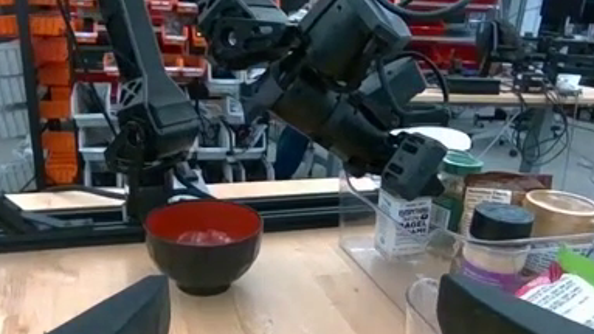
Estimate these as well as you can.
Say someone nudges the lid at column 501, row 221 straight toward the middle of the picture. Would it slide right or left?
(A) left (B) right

(A) left

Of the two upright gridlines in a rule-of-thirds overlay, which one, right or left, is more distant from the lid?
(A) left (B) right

(A) left

